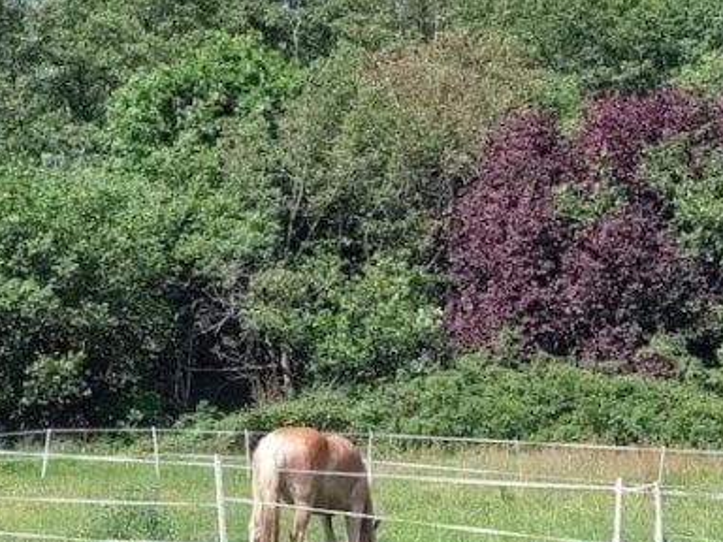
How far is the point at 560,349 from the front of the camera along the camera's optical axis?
37.8m

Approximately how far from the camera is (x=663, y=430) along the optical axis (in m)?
33.3

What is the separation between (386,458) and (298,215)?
1045cm

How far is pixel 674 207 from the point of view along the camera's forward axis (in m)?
37.6

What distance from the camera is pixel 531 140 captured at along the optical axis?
1527 inches

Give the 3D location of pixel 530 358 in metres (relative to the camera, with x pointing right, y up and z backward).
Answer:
(3.61, -1.88, -37.32)

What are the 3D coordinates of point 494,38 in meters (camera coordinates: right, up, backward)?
(3.29, 5.77, -43.02)

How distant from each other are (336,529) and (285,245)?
76.1 ft

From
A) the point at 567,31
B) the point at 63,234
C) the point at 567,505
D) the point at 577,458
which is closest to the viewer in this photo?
the point at 567,505

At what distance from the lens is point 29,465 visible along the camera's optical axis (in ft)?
97.2

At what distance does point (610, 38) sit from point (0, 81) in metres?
16.4

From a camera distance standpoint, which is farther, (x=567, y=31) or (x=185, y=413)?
(x=567, y=31)

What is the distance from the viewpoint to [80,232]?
36.8 m

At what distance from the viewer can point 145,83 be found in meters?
43.5

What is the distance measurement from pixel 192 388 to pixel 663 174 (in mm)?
12070

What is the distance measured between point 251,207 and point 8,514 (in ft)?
65.4

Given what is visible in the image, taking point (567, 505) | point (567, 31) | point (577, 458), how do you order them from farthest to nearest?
point (567, 31)
point (577, 458)
point (567, 505)

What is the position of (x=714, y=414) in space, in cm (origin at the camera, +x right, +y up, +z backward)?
(687, -280, -3383)

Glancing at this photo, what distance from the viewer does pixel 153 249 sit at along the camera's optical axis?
38.1m

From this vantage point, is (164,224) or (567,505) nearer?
(567,505)

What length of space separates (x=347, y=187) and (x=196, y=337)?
4.97 m

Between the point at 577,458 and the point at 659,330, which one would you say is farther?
the point at 659,330

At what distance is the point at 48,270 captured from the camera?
36199 millimetres
